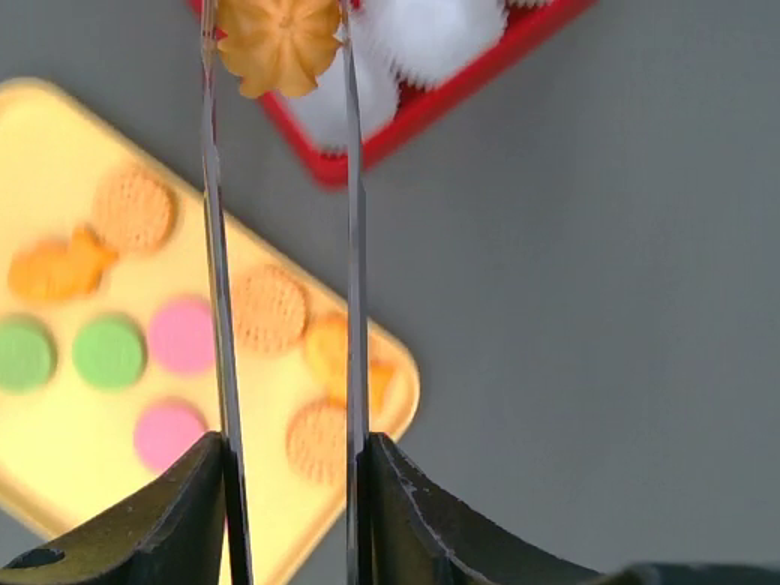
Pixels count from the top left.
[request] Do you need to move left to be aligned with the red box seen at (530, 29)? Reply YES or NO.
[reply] NO
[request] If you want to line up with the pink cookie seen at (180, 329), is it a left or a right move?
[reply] left
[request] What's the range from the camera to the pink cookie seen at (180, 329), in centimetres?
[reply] That's 34.5 cm.
